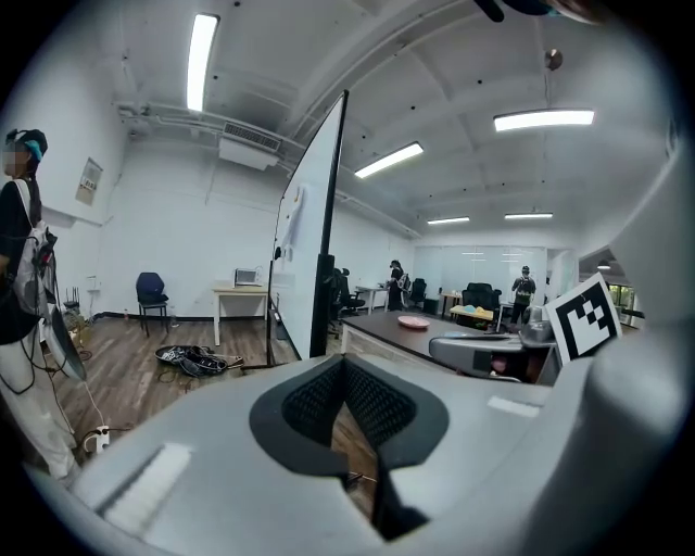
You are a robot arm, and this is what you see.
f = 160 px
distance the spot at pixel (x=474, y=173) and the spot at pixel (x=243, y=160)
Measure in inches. about 184.2 in
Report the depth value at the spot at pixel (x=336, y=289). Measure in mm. about 2529 mm
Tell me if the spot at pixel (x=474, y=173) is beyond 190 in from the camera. no
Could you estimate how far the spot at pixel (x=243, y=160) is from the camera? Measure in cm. about 211.6 cm
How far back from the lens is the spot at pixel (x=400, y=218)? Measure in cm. about 517.5 cm
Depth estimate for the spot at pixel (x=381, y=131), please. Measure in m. about 2.285 m
